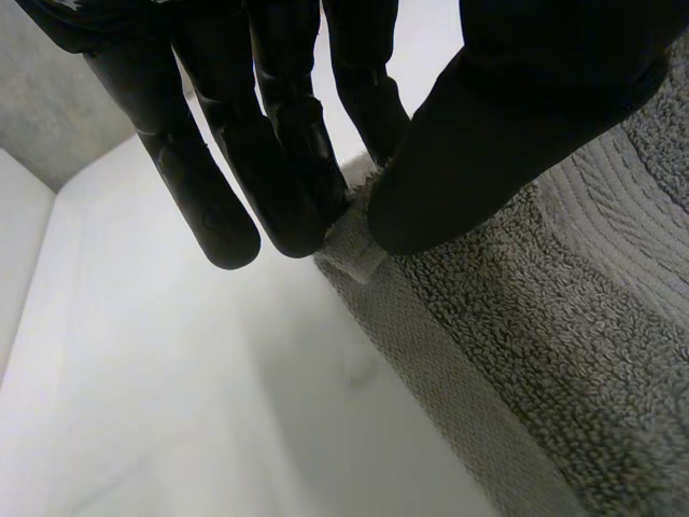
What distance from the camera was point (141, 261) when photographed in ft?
1.179

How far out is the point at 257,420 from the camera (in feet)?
0.659

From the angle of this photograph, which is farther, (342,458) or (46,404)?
(46,404)

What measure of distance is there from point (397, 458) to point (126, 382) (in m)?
0.188

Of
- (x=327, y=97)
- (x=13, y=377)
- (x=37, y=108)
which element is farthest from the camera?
(x=37, y=108)

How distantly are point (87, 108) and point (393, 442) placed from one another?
0.628 metres

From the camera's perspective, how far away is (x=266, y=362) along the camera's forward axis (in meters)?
0.223

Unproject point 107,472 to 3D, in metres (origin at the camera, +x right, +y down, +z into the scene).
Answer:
(-0.126, 0.111, 0.221)

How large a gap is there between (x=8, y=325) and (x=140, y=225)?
143 mm

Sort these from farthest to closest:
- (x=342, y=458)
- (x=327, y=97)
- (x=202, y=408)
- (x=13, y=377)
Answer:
(x=327, y=97) → (x=13, y=377) → (x=202, y=408) → (x=342, y=458)

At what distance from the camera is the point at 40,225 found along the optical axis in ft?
1.703

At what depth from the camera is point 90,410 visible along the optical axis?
0.851 feet

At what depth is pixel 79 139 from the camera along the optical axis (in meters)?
0.596

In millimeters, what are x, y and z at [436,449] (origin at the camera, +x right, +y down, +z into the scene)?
(34, 69, 155)

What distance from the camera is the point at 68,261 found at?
0.427 m

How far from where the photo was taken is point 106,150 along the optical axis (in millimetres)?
616

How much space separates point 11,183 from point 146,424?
1.521ft

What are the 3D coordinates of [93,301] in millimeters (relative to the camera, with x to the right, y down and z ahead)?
(-211, 33, 351)

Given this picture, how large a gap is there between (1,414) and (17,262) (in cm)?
20.5

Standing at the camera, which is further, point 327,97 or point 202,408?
point 327,97

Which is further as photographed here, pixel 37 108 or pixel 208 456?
pixel 37 108

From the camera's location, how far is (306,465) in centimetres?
17.4

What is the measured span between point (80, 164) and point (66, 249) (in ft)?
0.734
